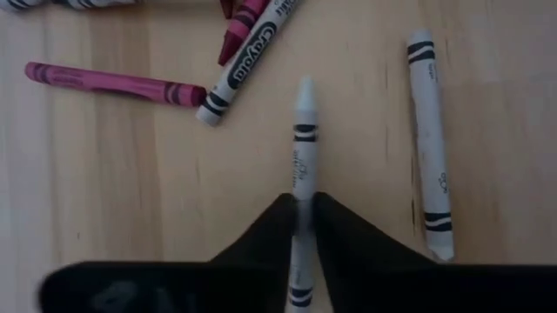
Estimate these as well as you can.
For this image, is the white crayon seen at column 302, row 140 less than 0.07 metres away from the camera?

Nope.

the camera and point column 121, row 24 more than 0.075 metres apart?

Yep.

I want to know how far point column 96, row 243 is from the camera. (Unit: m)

0.118

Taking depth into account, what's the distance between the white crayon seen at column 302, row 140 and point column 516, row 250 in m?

0.083

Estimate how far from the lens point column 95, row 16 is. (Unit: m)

0.117

